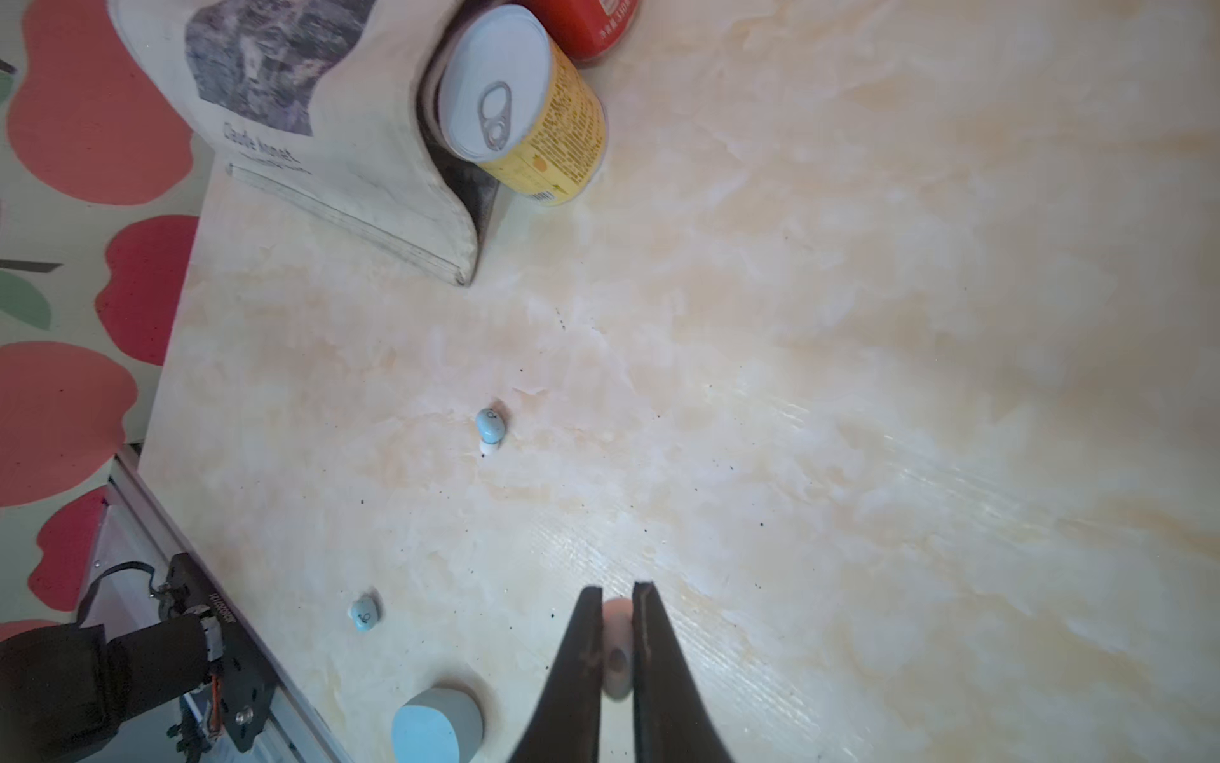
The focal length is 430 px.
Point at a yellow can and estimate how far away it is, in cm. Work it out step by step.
Position in the image: (518, 109)
Edge pixels: (462, 158), (575, 68)
Span in pixels = sqrt((575 - 462)**2 + (158 - 68)**2) = 144 px
True span ~ 7.3 cm
Distance = focal length * true span / span in pixels = 430 * 7.3 / 144 = 21.8 cm
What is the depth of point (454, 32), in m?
0.227
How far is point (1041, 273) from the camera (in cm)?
17.2
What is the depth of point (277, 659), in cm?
36.7
